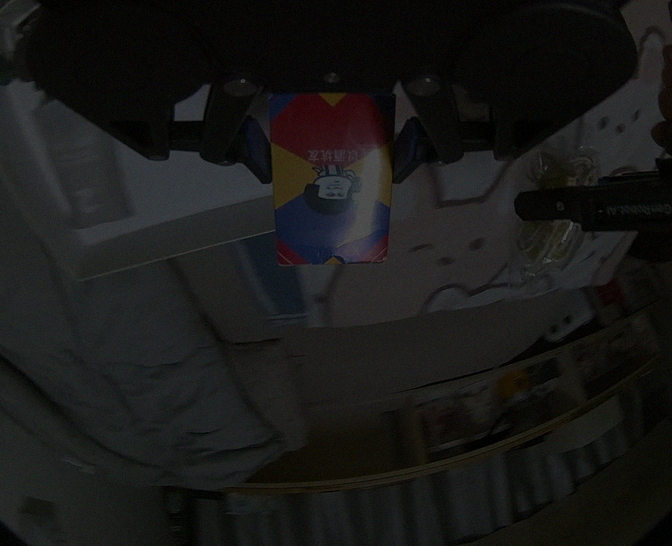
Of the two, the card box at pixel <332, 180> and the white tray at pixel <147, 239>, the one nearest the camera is the card box.
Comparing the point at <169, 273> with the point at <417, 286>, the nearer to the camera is the point at <169, 273>.
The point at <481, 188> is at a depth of 35.0 centimeters.
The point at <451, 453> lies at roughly 85.6 centimeters from the camera.
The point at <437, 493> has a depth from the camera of 93.7 centimeters.
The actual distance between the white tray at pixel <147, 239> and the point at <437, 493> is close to 134.5 centimeters.
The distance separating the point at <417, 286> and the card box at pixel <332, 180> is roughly 39.4 centimeters.
